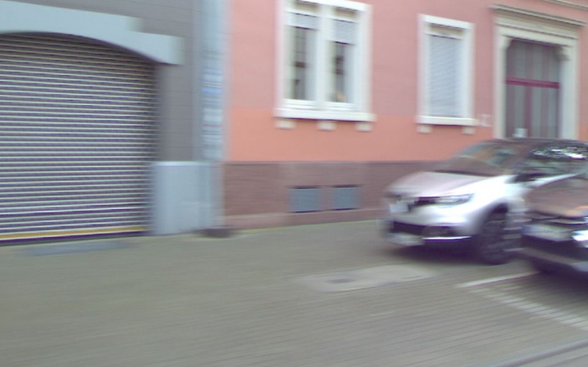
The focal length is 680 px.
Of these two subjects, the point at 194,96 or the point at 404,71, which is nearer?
the point at 194,96

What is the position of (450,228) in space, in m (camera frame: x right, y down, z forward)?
(1.90, 0.54, 8.14)

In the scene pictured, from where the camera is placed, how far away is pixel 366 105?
40.4 feet

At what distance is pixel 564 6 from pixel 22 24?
11337 millimetres

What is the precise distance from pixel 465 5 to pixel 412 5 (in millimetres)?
1426

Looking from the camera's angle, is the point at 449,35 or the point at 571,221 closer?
the point at 571,221

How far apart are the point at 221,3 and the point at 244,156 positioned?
92.6 inches

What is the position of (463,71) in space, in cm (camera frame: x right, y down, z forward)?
(348, -222, 1359)

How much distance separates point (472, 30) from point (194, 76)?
599cm

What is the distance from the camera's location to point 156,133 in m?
10.9

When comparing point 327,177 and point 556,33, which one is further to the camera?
point 556,33

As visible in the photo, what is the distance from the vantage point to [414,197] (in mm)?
8375

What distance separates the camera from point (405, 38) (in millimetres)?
12687

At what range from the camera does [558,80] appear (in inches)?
606

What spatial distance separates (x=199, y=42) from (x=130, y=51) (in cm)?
99

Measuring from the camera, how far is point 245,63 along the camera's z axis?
11.1 metres

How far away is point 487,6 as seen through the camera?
1373 centimetres

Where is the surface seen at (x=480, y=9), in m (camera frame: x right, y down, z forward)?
(3.86, -3.50, 13.63)

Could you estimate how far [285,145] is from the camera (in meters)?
11.6

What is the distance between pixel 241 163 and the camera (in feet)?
36.5

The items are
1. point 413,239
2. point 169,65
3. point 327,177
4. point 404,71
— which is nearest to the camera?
point 413,239

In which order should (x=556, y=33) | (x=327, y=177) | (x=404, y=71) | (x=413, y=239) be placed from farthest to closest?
(x=556, y=33)
(x=404, y=71)
(x=327, y=177)
(x=413, y=239)

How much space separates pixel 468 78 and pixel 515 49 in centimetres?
417
